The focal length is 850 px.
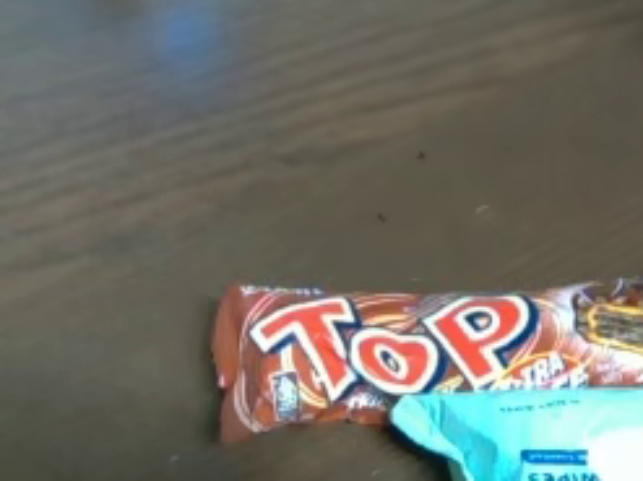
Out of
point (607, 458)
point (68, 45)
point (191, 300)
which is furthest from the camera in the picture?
point (68, 45)

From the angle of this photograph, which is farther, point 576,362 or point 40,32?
point 40,32

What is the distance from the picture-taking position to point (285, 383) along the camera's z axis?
0.838 feet

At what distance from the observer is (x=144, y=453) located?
25.1 centimetres

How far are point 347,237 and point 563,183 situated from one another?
0.294ft

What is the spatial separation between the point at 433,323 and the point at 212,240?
0.296ft

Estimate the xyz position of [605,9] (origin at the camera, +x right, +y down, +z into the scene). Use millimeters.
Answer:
(139, -113, 411)

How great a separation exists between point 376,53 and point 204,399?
190mm

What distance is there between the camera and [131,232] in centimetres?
30.9

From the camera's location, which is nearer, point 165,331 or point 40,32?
point 165,331

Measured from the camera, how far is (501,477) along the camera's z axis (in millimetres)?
210

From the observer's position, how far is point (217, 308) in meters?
0.287

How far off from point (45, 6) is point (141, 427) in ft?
0.784

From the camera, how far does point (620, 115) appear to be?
357 mm

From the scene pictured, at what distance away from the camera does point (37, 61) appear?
0.378 meters

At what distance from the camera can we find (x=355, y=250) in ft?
0.997

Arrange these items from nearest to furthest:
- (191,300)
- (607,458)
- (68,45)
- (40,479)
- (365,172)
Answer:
1. (607,458)
2. (40,479)
3. (191,300)
4. (365,172)
5. (68,45)

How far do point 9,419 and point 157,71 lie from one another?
0.174 meters

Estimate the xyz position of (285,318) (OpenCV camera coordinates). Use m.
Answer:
(-0.011, 0.024, 0.264)

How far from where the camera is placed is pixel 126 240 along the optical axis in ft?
1.005

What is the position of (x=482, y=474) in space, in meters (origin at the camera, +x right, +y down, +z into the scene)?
(0.041, 0.060, 0.214)
